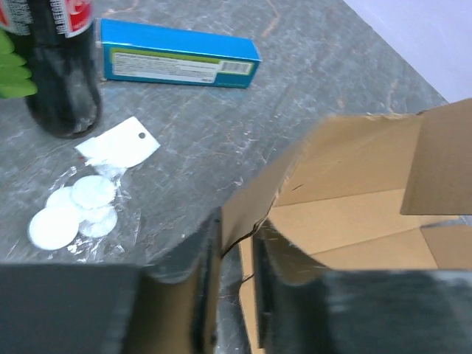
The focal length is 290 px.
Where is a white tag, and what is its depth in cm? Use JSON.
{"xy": [125, 145], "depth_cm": 30.0}
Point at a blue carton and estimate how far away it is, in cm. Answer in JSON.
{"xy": [138, 51], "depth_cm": 31.0}
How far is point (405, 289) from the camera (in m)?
0.032
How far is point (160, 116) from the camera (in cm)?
33.8
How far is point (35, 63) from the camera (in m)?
0.200
